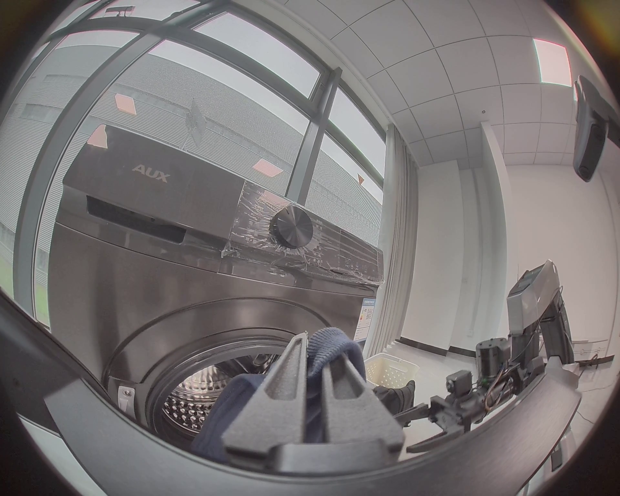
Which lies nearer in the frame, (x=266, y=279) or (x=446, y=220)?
(x=266, y=279)

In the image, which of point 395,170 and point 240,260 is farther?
point 395,170

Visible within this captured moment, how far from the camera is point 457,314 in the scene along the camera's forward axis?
1.63 m

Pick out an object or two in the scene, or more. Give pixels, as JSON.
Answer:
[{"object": "navy cloth", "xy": [326, 342]}]

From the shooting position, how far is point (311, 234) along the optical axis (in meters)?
0.24

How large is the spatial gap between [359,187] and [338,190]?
0.37m

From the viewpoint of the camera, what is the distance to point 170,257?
0.478ft

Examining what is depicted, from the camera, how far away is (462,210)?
1845mm

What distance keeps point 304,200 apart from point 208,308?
0.96 meters

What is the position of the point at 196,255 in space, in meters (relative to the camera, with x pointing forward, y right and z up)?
(0.162, -0.123, -0.009)

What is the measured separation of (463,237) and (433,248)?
456 mm

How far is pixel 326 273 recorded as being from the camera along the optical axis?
0.918 ft

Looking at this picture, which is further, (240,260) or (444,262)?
(444,262)

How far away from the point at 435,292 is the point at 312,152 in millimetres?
2290

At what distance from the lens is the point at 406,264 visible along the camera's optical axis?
198.1cm

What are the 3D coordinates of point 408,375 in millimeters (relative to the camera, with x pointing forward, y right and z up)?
(707, 552, -717)

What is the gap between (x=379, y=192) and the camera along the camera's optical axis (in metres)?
1.97

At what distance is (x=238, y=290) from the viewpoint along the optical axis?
0.19 meters
